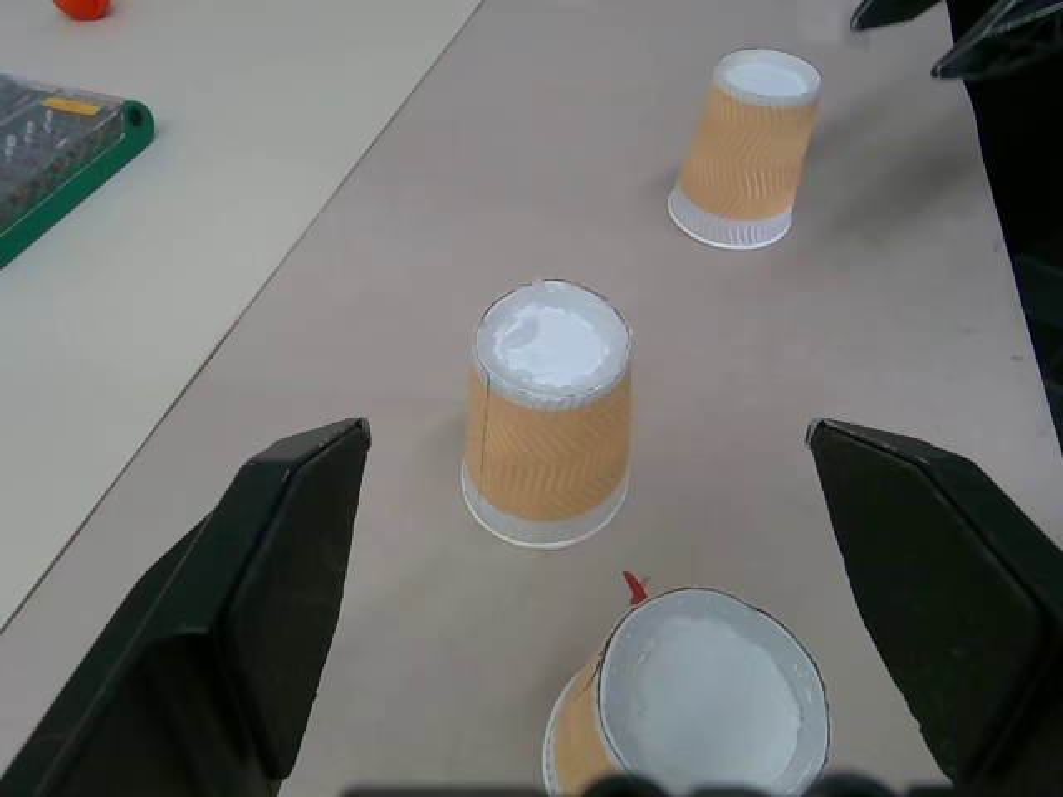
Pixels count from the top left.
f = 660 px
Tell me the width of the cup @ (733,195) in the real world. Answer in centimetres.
Somewhere near 5.8 cm.
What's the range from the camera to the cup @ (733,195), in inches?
Looks like 13.7 in.
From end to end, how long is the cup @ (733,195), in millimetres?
Roughly 101 mm at its longest.
